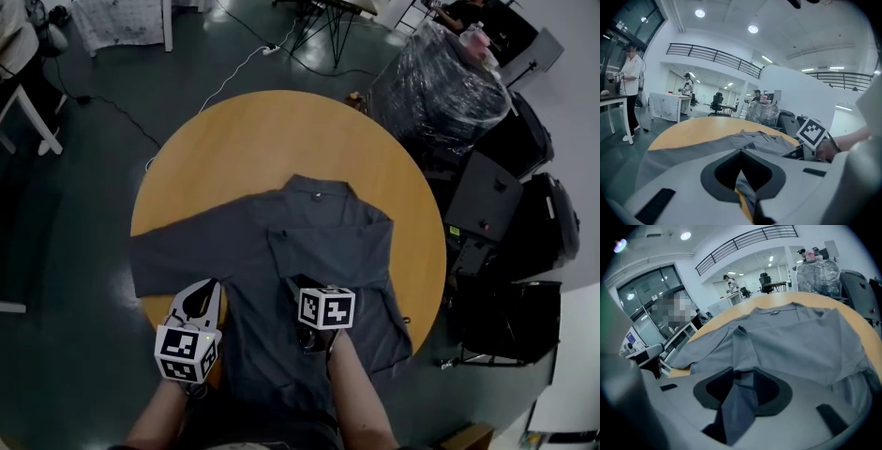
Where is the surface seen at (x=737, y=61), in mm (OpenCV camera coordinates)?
(-214, -3147, 3760)

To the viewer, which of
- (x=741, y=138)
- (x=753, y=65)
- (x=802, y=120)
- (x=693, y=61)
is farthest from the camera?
(x=753, y=65)

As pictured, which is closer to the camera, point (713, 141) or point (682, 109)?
point (713, 141)

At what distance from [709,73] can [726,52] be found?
170.2 cm

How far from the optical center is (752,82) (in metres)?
4.25

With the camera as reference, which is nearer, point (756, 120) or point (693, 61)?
point (756, 120)

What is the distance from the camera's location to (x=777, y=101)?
8.347ft

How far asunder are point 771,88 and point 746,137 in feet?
11.42

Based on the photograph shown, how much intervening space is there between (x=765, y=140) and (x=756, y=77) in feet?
15.70

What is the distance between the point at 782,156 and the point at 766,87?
3.96m

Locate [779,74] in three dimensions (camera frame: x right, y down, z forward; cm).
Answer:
(182.7, -184.6, 291.8)

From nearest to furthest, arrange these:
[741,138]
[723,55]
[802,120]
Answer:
[741,138], [802,120], [723,55]

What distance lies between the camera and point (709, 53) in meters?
3.12

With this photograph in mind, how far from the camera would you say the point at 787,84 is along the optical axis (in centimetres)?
243.8

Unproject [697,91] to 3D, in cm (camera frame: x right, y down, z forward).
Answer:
(-451.2, -222.2, 643.7)

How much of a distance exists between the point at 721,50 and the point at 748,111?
423.5 centimetres

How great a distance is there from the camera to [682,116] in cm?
214.2

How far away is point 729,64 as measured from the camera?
3.69 metres

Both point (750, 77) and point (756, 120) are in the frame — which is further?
point (750, 77)

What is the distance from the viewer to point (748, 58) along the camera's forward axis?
3992 mm

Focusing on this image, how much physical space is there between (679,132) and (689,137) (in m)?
0.06

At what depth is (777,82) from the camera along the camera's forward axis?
2.94 meters

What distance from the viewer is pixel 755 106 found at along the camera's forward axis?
4.867 feet
